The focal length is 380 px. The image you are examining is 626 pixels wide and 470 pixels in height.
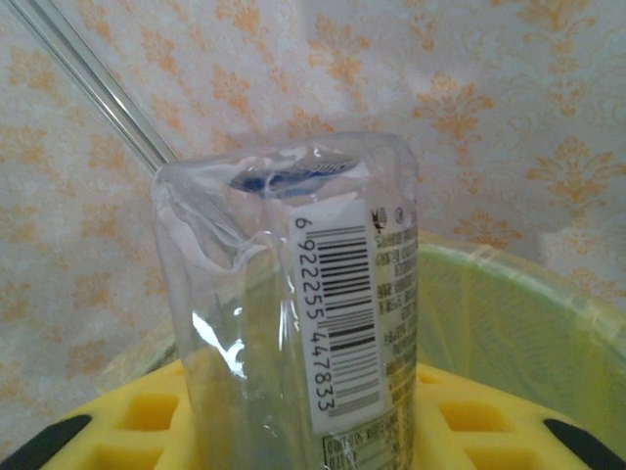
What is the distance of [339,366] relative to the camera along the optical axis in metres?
0.062

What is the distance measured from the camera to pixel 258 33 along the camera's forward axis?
0.315m

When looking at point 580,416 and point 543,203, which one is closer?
point 580,416

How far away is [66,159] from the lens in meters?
0.483

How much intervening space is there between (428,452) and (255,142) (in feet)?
1.316

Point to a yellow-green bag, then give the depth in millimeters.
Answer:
(509, 305), 165 millimeters

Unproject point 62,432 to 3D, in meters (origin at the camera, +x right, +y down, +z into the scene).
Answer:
(-0.039, 0.031, 0.059)

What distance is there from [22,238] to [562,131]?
559mm

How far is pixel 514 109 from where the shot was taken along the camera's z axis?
24.6cm

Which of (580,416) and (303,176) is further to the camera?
(580,416)

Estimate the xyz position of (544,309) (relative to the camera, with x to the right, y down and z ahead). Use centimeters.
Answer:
(8.7, 3.0, 14.5)

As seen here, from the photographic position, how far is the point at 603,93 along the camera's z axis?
21.3cm

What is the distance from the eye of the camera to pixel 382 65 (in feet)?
0.900

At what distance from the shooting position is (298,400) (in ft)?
0.205

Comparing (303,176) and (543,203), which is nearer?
(303,176)

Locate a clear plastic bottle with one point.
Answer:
[323, 324]

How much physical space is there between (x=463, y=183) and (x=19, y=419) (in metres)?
0.578

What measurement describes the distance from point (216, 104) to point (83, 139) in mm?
211

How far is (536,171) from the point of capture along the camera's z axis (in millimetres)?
270
